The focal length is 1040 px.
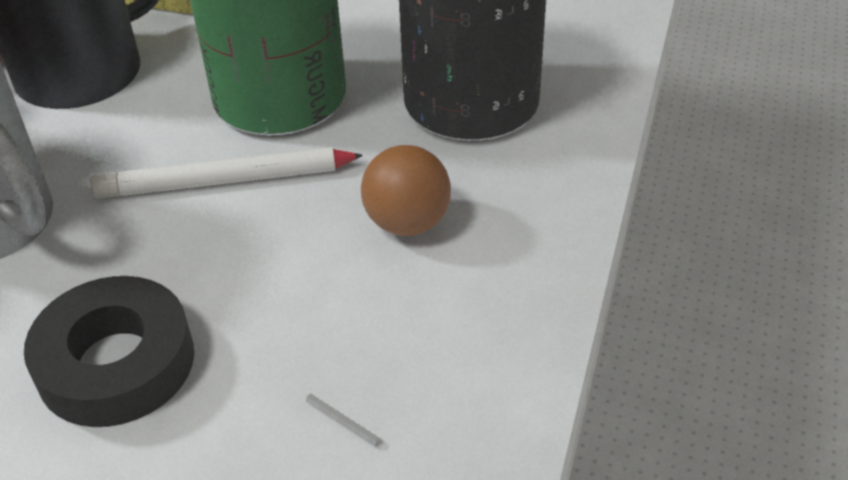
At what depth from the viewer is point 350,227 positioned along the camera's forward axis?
1.661ft

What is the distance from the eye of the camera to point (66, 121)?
1.869ft

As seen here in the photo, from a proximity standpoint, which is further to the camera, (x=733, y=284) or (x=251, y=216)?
(x=733, y=284)

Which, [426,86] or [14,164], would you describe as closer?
[14,164]

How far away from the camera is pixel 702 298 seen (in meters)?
1.311

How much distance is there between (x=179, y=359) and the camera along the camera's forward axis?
0.434m

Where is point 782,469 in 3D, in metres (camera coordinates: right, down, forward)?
(0.390, 0.250, 1.136)

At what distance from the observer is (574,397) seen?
432 mm

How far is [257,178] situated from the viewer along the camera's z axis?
527 mm

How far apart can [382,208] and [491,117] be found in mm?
92

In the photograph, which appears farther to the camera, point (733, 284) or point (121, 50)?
point (733, 284)

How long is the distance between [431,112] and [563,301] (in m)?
0.130

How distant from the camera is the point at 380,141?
551 mm

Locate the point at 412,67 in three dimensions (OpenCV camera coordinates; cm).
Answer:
(-0.6, -8.8, 53.0)

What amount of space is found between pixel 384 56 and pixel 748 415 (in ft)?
2.509

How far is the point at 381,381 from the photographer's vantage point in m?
0.441

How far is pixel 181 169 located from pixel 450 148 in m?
0.138

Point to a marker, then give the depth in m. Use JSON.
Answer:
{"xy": [219, 172], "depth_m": 0.522}
